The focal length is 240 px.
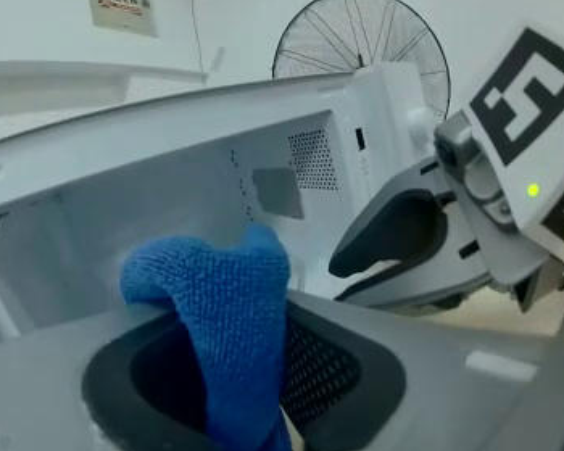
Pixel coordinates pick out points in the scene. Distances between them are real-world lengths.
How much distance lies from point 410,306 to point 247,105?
161 mm

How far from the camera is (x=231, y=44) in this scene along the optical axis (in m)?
1.330

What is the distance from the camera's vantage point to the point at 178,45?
1.134 meters

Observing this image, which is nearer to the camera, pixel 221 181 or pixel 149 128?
pixel 149 128

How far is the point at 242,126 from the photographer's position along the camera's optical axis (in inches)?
6.09

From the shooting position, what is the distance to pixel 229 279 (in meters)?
0.066

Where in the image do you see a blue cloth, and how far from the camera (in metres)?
(216,319), 0.067 metres

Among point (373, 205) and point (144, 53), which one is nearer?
point (373, 205)

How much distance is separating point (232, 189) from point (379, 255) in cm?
30.0

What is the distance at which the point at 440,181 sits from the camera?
0.490ft

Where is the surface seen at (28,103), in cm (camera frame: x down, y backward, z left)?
(-42.9, -55.5, 98.0)

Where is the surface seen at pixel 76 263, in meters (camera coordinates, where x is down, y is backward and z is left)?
(0.069, -0.282, 0.289)

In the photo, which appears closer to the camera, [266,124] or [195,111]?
[195,111]

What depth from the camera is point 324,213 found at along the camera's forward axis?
27.8 cm

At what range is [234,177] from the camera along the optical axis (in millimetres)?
418

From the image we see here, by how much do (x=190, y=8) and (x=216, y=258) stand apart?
78.22 inches

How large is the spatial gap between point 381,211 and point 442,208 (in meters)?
0.053

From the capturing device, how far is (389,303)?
140 mm
